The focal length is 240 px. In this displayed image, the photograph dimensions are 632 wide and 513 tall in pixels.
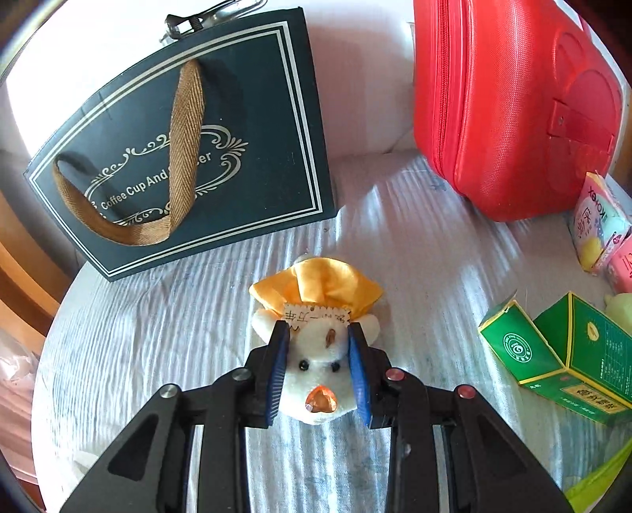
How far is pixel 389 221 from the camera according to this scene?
20.5 centimetres

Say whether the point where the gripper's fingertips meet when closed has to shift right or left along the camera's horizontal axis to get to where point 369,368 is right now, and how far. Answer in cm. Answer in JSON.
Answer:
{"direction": "right", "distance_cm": 2.0}

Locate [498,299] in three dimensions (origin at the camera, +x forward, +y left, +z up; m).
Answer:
(0.144, -0.138, -0.025)

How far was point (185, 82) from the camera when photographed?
93mm

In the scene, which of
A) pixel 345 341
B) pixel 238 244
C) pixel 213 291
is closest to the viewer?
pixel 345 341

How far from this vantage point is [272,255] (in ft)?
0.66

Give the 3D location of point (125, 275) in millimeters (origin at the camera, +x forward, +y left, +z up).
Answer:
(215, 215, -10)

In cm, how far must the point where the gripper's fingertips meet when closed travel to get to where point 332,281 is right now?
2.8

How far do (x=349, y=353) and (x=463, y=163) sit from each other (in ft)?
0.55

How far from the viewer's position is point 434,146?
0.594 feet

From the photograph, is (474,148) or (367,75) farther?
(367,75)

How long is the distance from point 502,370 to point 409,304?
0.09 meters

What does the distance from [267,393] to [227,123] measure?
0.15m

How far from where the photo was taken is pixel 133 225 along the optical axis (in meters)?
0.17

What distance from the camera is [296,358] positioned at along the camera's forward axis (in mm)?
103

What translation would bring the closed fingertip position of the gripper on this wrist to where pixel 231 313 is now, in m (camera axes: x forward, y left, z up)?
(0.042, 0.063, -0.001)

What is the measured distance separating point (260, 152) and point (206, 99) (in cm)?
5.5

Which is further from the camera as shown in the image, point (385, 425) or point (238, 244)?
point (238, 244)

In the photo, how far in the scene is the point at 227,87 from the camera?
0.11 metres

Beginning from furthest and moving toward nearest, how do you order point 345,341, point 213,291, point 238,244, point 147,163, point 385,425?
1. point 238,244
2. point 213,291
3. point 147,163
4. point 345,341
5. point 385,425

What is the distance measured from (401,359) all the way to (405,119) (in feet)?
0.89

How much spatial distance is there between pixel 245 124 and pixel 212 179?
49 mm

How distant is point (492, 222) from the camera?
7.40 inches

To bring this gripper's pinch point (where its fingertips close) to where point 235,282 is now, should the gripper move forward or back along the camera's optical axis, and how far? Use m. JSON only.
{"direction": "forward", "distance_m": 0.059}

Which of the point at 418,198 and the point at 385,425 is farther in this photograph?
the point at 418,198

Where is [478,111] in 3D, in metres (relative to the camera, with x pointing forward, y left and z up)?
(0.113, -0.113, 0.106)

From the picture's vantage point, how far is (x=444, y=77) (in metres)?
0.12
